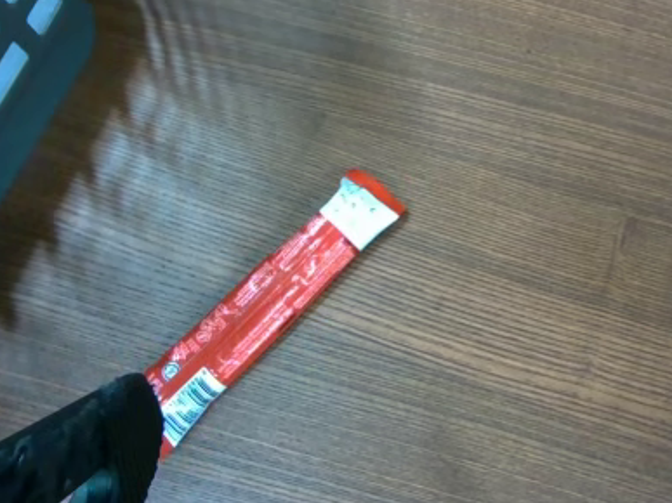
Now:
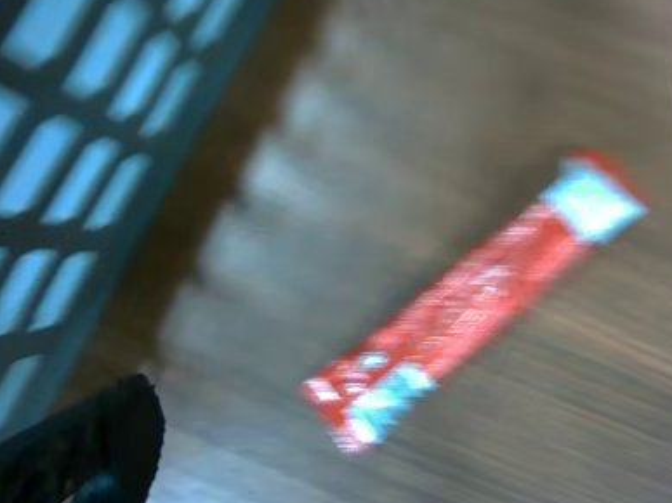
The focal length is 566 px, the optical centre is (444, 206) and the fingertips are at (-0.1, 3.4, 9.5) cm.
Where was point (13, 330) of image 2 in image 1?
out of view
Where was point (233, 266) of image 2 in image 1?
[44, 302]
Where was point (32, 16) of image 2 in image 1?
out of view
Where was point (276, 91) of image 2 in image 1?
[89, 143]
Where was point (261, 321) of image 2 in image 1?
[70, 349]
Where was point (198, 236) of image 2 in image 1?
[11, 279]
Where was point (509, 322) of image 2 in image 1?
[294, 322]
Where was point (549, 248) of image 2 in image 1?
[324, 254]
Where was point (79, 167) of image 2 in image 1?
out of view
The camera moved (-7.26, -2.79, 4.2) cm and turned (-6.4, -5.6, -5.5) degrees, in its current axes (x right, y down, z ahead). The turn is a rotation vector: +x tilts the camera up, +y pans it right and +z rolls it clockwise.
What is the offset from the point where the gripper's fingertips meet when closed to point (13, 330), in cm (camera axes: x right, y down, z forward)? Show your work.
In image 1: out of view, so can't triangulate
Estimated depth: about 16.8 cm
Right of the camera: about -13.0 cm
Down from the camera: about 3.7 cm
Offset = (right, down, depth) - fingertips = (-13.0, 3.7, 16.8) - (-0.1, 3.4, 9.5) = (-12.9, 0.3, 7.3) cm
Between the fingers? no
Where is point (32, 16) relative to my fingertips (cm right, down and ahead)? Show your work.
In image 1: out of view, so can't triangulate
Estimated depth: about 12.2 cm
Right of the camera: about -9.0 cm
Down from the camera: about -4.2 cm
Offset = (right, down, depth) - fingertips = (-9.0, -4.2, 12.2) - (-0.1, 3.4, 9.5) = (-8.9, -7.6, 2.7) cm
Between the fingers? no
